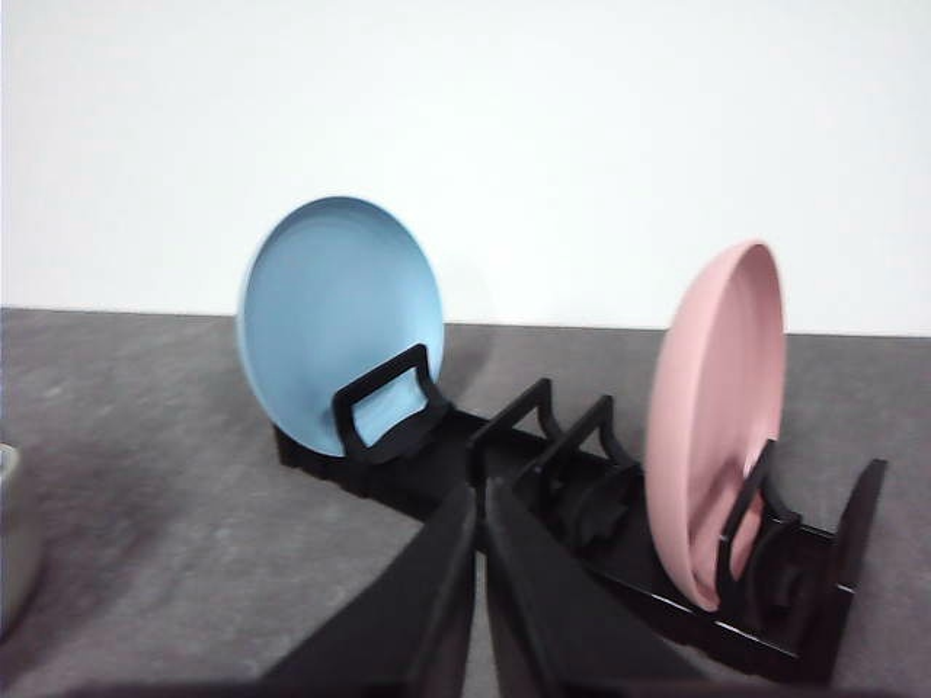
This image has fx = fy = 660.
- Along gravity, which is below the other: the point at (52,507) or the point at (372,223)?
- The point at (52,507) is lower.
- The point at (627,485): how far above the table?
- Its height is 18 millimetres.
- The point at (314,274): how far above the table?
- Its height is 144 millimetres.
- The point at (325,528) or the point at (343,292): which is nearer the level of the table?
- It's the point at (325,528).
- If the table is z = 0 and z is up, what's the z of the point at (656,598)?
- Its height is 22 millimetres.
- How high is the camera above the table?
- The camera is at 309 millimetres.
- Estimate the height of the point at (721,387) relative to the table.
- It's 106 millimetres up.
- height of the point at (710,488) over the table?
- It's 48 millimetres up.
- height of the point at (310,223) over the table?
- It's 183 millimetres up.
